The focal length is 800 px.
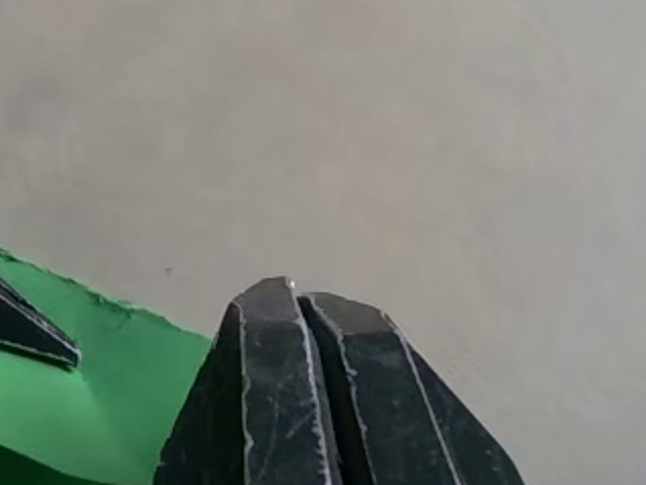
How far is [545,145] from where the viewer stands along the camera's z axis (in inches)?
5.78

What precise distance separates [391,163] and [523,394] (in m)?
0.047

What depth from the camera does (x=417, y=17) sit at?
0.539 feet

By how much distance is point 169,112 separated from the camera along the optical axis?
0.153 meters

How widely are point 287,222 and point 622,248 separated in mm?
56

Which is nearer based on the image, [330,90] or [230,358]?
[230,358]

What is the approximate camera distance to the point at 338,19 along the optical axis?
0.540 ft

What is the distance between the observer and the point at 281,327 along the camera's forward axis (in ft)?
0.257

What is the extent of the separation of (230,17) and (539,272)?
82mm

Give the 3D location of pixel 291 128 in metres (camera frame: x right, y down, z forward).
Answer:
(-0.006, -0.021, 0.150)

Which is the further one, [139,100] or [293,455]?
[139,100]

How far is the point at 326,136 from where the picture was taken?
149 mm

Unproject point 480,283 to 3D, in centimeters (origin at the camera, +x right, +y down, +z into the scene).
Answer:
(2.5, 0.7, 13.3)

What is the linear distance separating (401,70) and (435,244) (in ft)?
0.131

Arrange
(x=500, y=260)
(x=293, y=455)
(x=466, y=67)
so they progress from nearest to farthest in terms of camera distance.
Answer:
(x=293, y=455) < (x=500, y=260) < (x=466, y=67)

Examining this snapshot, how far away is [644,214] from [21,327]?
0.103m

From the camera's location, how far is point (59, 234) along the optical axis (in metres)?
0.138

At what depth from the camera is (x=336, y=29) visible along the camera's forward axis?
0.163 m

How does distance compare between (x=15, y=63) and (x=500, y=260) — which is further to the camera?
(x=15, y=63)

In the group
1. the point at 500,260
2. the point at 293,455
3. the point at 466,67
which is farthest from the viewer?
the point at 466,67

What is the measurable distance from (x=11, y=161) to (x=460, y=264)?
8.5 centimetres

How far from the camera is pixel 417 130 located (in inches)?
5.87

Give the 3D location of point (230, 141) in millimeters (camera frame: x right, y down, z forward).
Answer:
(-18, -19, 149)
